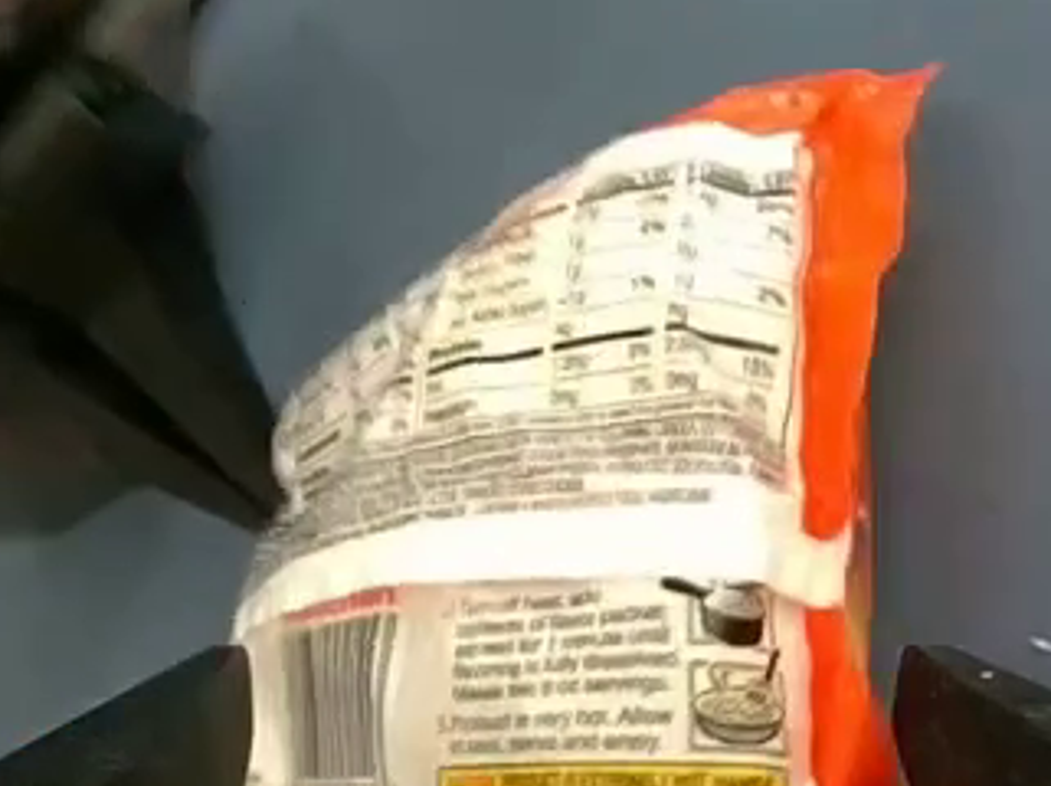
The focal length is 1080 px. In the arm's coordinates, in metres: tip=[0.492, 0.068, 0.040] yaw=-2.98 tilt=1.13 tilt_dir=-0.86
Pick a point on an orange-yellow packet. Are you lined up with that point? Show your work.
Orange-yellow packet: at (574, 777)
Going straight down, the gripper lands at: (650, 720)
Gap right in the image ~ -0.011 m
Gap up in the image ~ -0.004 m
Image right, in the arm's axes = (cos(yaw), sin(yaw)) = (cos(-2.98), sin(-2.98)) = (-0.987, -0.161)
Image up, in the arm's axes = (-sin(yaw), cos(yaw)) = (0.161, -0.987)
Move = gap right * image right + gap up * image up = -0.011 * (-0.987, -0.161) + (-0.004) * (0.161, -0.987) = (0.010, 0.006) m
Goal = tip + move = (0.492, 0.068) + (0.010, 0.006) = (0.502, 0.074) m
Distance to move = sqrt(0.010**2 + 0.006**2) = 0.012 m
Lined up (within 0.02 m)? 0.012 < 0.02, so yes
